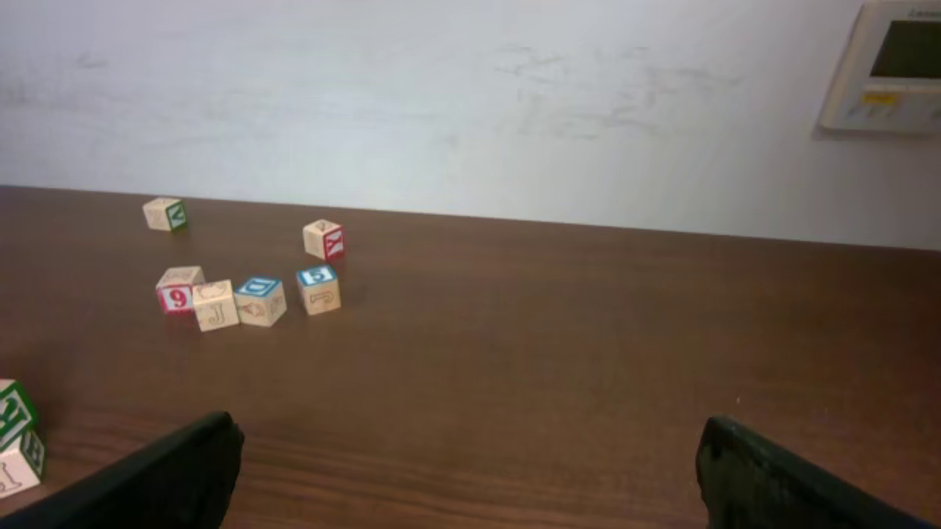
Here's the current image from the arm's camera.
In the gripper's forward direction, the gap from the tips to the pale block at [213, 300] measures 27.2 centimetres.
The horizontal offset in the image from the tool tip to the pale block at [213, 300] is 21.2 centimetres to the left.
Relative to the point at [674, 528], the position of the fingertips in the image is higher.
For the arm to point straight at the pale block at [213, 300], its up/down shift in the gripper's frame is 12.1 centimetres down.
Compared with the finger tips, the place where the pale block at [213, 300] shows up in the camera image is higher.
